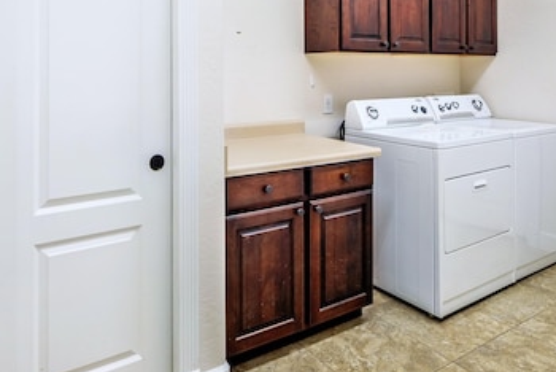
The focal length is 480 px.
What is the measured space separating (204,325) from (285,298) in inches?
19.0

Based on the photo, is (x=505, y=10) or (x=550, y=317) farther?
(x=505, y=10)

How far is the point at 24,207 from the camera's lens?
1.37m

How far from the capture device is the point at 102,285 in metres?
1.55

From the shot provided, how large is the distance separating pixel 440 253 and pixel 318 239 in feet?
2.24

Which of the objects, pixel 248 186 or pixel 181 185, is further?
pixel 248 186

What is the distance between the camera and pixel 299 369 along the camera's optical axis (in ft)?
6.85

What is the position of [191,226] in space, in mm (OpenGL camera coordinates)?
(-311, -141, -1661)

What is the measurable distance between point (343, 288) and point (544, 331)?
1009mm

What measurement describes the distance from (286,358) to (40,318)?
3.67 ft

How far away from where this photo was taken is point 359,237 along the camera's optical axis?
94.5 inches

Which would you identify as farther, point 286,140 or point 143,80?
point 286,140

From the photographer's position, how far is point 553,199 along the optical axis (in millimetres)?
3276

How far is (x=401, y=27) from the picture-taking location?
2.89 m

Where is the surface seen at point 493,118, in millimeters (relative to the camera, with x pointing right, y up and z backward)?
(1583, 512, -3724)

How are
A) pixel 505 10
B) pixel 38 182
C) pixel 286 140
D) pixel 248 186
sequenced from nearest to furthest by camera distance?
pixel 38 182 → pixel 248 186 → pixel 286 140 → pixel 505 10

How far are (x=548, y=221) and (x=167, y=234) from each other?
104 inches

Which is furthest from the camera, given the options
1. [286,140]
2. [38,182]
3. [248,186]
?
[286,140]

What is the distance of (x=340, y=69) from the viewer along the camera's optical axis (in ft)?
9.99

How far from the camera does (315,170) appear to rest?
2.16 m

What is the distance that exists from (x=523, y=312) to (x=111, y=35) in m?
2.48

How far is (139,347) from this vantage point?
166 cm

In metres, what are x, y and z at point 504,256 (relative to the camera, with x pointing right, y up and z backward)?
(1.28, -0.40, -2.91)
